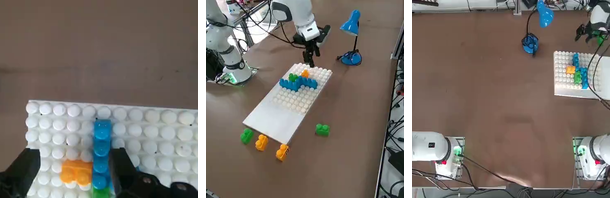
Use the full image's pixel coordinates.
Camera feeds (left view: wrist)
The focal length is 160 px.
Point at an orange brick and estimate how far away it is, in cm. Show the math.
Location: (76, 170)
Edges: (61, 170), (91, 175)
Size in the image = sqrt((91 - 61)^2 + (175 - 170)^2) = 30 px
Physical size: about 6.3 cm
Depth = focal length * physical size / size in the image = 160 * 6.3 / 30 = 33.6 cm
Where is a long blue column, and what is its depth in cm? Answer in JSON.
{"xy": [101, 144], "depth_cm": 29.7}
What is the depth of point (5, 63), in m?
0.393
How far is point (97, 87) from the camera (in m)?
0.359
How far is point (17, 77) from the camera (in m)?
0.389
